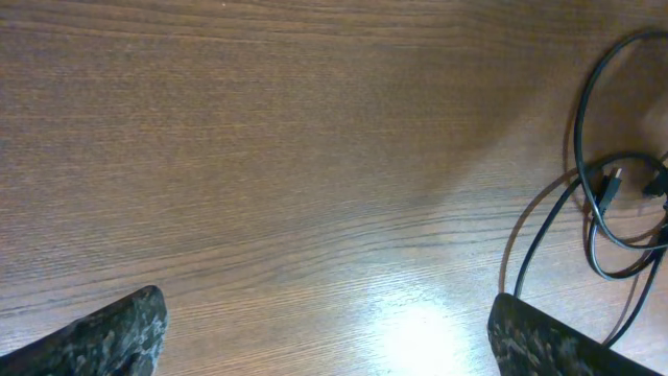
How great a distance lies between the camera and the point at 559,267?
1.137ft

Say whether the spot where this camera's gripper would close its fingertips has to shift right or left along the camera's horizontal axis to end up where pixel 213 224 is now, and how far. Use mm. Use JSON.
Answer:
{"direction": "left", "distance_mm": 83}

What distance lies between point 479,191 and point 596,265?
182 mm

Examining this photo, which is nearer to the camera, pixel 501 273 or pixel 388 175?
pixel 388 175

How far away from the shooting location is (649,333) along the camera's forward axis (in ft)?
1.361

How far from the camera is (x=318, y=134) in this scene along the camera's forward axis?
0.245 meters

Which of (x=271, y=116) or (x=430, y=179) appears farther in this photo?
(x=430, y=179)

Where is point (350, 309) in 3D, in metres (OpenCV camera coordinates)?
(0.013, 0.099, 0.278)

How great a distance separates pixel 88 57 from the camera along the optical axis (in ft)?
0.642

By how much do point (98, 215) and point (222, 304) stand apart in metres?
0.101

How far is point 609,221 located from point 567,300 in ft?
0.310

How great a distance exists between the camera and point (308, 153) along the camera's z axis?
24.5 cm

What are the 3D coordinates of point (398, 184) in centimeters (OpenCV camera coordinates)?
(5.1, -0.3, 27.2)

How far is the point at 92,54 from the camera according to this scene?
0.196 metres

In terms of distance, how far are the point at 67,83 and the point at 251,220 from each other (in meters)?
0.136

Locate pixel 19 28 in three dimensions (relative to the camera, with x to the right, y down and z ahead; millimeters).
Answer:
(-173, -88, 184)

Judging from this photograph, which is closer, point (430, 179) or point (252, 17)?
point (252, 17)

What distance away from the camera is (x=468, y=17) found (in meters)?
0.266

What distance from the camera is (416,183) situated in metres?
0.277

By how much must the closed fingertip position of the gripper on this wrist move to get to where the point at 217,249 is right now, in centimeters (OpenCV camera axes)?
(-8.1, 0.9, 14.2)

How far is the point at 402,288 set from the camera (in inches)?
11.42

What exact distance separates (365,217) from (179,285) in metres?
0.144

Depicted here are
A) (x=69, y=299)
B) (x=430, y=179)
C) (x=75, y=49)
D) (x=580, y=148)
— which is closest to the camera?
(x=75, y=49)

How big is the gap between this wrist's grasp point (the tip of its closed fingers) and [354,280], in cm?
18.5

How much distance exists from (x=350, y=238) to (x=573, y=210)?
240mm

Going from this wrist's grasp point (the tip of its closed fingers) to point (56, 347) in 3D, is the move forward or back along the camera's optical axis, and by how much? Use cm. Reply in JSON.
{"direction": "back", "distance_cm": 3.6}

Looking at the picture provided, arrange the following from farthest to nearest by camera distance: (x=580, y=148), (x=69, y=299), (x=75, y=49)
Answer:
(x=580, y=148) > (x=69, y=299) > (x=75, y=49)
